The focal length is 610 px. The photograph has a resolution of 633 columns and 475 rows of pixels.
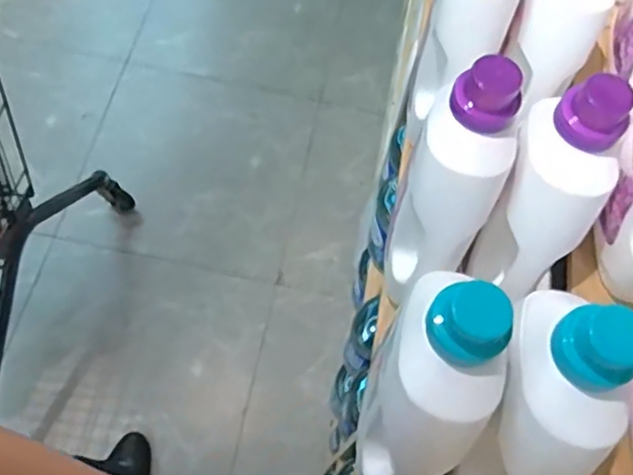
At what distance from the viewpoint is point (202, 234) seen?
1652 millimetres

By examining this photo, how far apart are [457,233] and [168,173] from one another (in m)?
1.252

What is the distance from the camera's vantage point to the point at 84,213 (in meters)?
1.669

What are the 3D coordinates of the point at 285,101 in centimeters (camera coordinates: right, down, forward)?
(-9.5, -41.5, 185.6)

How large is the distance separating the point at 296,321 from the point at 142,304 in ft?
1.328

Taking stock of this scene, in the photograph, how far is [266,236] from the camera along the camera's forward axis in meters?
1.650

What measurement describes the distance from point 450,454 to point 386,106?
4.570 ft

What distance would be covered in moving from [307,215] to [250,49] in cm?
60.6

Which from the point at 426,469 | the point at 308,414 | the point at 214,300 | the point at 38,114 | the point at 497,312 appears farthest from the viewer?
the point at 38,114

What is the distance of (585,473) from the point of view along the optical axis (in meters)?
0.526

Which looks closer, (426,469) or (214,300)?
(426,469)

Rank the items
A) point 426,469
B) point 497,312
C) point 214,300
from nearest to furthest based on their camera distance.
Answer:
point 497,312 → point 426,469 → point 214,300

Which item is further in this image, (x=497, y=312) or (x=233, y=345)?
(x=233, y=345)

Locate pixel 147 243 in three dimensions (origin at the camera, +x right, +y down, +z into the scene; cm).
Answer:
(-46.0, 1.6, 164.8)

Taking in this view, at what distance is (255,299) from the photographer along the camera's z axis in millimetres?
1579

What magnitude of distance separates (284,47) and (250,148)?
15.07 inches

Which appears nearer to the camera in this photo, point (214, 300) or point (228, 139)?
point (214, 300)

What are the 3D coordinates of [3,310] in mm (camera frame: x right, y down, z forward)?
(-647, 151, 1244)

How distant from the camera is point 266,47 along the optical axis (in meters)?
1.926

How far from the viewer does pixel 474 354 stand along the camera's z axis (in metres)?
0.494

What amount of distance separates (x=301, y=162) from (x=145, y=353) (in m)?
0.682

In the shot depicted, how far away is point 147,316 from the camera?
1.559m

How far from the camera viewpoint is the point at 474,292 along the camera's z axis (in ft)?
1.598
